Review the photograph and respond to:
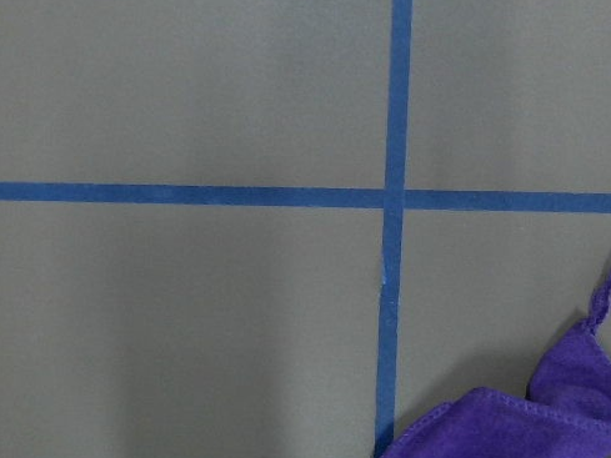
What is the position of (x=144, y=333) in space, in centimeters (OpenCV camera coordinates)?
(-8.5, 5.6, 30.3)

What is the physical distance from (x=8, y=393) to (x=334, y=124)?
0.23 m

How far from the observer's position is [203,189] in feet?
0.99

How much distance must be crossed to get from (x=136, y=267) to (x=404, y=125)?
15.7cm

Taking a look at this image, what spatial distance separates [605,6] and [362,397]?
0.758ft

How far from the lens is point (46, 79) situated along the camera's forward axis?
306 mm

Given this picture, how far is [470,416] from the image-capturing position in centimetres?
27.7

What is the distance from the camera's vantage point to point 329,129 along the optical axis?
29.9cm

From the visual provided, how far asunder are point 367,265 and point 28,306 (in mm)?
182

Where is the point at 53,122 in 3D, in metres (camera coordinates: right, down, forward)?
(-0.133, -0.056, 0.305)

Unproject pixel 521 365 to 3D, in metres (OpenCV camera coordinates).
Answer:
(0.110, 0.070, 0.295)

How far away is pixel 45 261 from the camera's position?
1.001 feet

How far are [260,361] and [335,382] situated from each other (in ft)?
0.13

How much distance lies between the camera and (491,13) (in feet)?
0.97

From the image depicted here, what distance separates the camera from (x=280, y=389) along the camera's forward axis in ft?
0.98

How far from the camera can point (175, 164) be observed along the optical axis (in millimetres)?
303

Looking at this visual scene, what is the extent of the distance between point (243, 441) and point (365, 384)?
0.234 feet

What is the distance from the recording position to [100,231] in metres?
0.30
